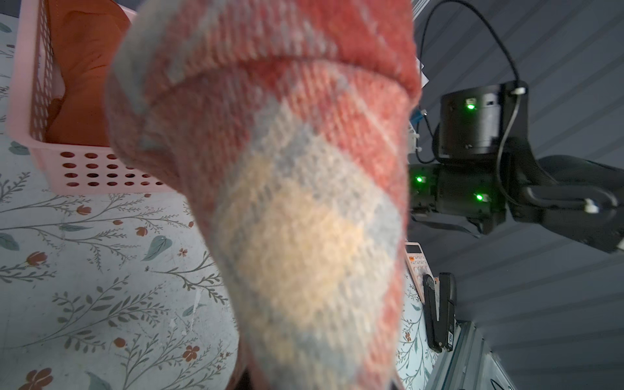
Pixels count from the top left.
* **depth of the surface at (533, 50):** 43 centimeters
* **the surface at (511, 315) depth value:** 51 centimeters
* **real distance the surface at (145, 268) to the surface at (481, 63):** 71 centimeters
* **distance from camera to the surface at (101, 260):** 22 centimeters
